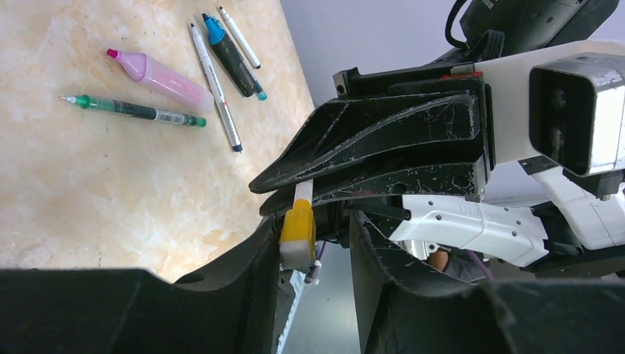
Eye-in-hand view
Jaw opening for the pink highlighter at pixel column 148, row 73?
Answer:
about 0.022 m
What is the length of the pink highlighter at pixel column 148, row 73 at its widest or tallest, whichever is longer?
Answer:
about 0.100 m
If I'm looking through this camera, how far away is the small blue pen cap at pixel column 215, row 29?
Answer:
about 0.326 m
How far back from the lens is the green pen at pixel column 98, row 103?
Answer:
about 0.204 m
